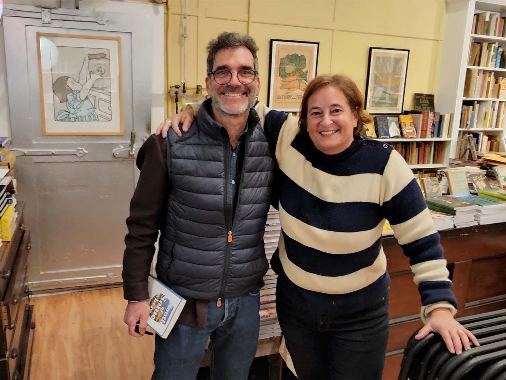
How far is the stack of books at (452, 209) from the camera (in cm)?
238.3
